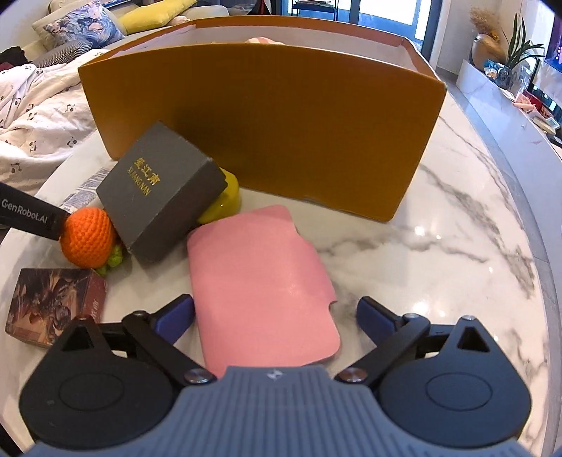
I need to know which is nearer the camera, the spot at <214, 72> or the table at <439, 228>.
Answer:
spot at <214, 72>
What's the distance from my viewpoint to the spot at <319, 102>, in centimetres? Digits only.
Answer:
13.6
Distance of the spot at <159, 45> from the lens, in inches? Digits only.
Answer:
8.9
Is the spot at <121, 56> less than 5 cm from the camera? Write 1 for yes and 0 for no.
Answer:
0
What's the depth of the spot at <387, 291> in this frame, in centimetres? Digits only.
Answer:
16.2
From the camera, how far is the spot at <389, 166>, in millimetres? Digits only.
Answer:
158
